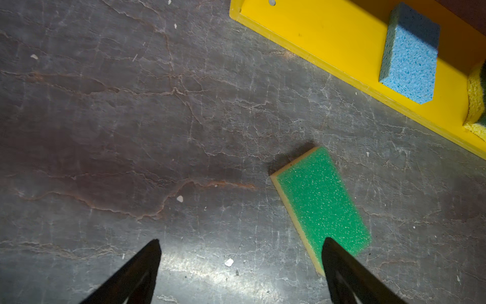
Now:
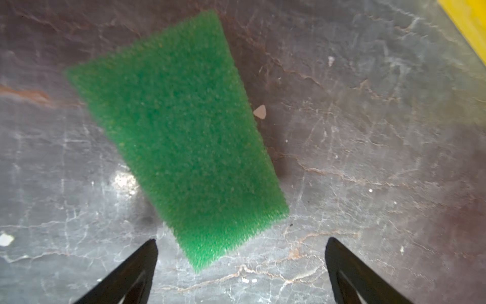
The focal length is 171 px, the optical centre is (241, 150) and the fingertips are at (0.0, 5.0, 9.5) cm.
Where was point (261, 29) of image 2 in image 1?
[334, 145]
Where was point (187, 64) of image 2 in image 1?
[316, 167]
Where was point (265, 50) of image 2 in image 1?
[337, 154]
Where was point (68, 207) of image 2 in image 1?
[257, 242]
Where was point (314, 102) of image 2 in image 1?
[365, 175]
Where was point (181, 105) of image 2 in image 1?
[316, 184]
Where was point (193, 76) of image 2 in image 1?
[319, 172]
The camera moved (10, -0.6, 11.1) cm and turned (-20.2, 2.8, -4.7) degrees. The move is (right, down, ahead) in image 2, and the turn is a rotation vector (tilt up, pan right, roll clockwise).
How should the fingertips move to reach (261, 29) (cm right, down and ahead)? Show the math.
In image 1: (334, 145)
Lens distortion: small
With the camera's turn undone = (334, 145) rotated by (20.2, -2.8, 4.7) degrees = (332, 90)
Parallax in x = 332 - 261 = 71 px
Pixels from centre = 332 - 241 = 91 px
Depth = (focal length * move right - pixels from centre * move ahead) / parallax = (171 * 10 - 91 * 11.1) / 71 = (1710 - 1010.1) / 71 = 699.9 / 71 = 9.9 cm
Right of the camera ≈ 1.2 cm
Down from the camera ≈ -6.5 cm
Offset = (right, down, depth) - fingertips = (1.2, -6.5, 9.9) - (0.0, 5.0, 9.5) = (1.2, -11.5, 0.4) cm
If I closed now, would that point be between the fingertips? no
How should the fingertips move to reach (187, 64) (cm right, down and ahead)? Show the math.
In image 1: (316, 167)
Lens distortion: small
With the camera's turn undone = (316, 167) rotated by (20.2, -2.8, 4.7) degrees = (309, 112)
Parallax in x = 309 - 187 = 122 px
Pixels from centre = 309 - 241 = 68 px
Depth = (focal length * move right - pixels from centre * move ahead) / parallax = (171 * 10 - 68 * 11.1) / 122 = (1710 - 754.8) / 122 = 955.2 / 122 = 7.8 cm
Right of the camera ≈ -2.5 cm
Down from the camera ≈ -3.7 cm
Offset = (right, down, depth) - fingertips = (-2.5, -3.7, 7.8) - (0.0, 5.0, 9.5) = (-2.5, -8.7, -1.7) cm
If I closed now, would that point be between the fingertips? no
